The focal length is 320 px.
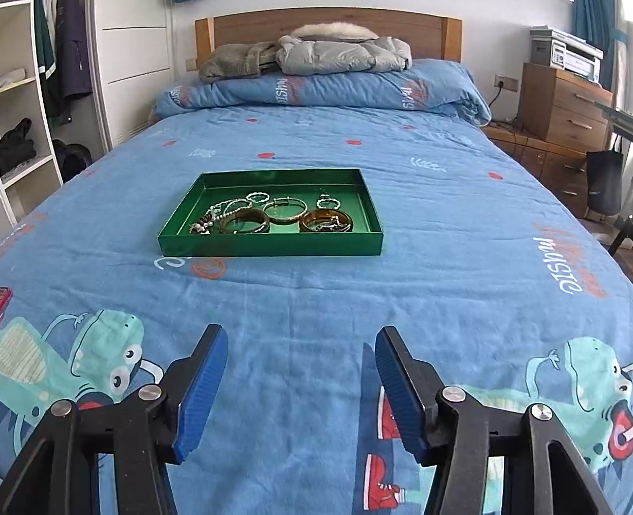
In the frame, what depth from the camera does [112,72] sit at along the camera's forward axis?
1.15 m

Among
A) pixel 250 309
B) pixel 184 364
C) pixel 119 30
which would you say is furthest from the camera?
pixel 119 30

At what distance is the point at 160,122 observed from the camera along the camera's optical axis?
1223mm

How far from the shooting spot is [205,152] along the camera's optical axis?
0.76 m

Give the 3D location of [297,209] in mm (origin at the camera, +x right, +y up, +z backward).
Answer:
(-30, 78, -506)

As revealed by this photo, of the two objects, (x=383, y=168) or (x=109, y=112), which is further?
(x=109, y=112)

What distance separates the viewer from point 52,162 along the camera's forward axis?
0.98 metres

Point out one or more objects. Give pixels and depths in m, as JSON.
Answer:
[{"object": "bed", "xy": [294, 299], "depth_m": 0.345}, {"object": "green tray", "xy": [269, 249], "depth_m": 0.398}]

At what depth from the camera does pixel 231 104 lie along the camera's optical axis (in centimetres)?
127.9

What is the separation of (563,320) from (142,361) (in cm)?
48.5

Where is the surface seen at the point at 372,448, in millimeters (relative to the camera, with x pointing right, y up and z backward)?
(46, -152, -217)

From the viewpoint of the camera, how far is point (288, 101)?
1.24m

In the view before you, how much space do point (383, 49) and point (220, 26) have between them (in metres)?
1.01

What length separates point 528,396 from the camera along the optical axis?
0.758ft

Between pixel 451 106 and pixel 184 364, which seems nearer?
pixel 184 364

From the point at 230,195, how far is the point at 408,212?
1.019 ft

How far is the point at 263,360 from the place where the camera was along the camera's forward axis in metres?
0.28

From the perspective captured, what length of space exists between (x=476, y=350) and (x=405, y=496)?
16.3 cm
